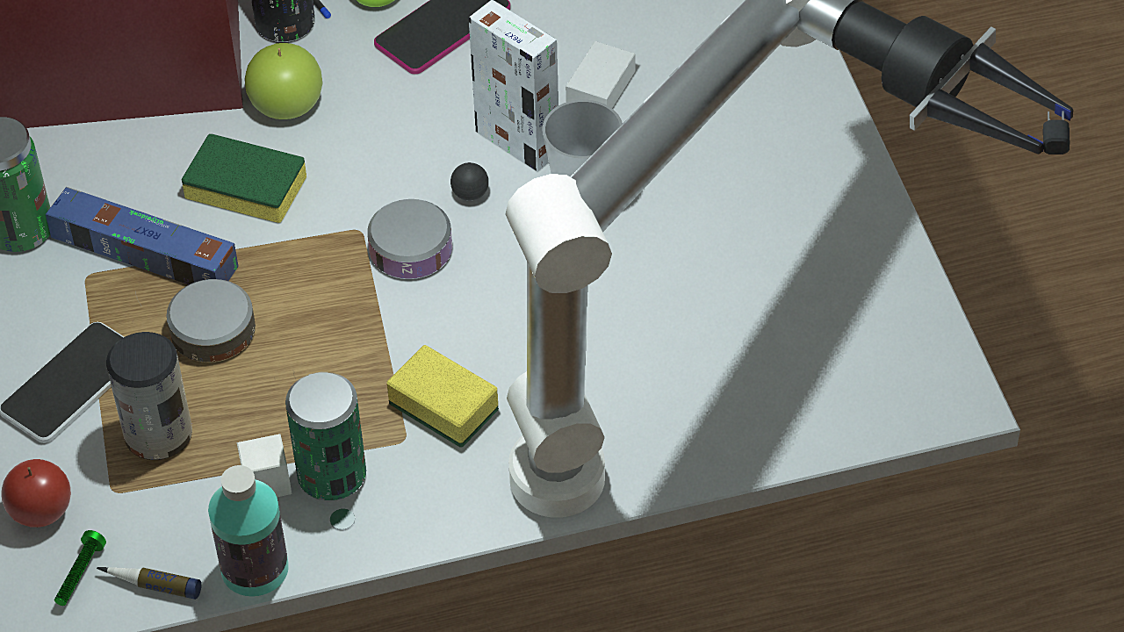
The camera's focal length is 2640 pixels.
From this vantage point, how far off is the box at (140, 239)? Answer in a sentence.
The box at (140, 239) sits about 2.67 metres away.
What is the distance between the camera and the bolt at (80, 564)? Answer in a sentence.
It's 2.45 metres away.
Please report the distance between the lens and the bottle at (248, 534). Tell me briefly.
Roughly 2.36 metres.
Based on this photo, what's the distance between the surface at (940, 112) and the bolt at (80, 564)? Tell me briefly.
Best guess: 0.89 metres.
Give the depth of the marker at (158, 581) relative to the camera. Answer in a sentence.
That's 2.43 metres.
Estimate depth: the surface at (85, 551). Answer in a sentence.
The depth is 2.45 metres.
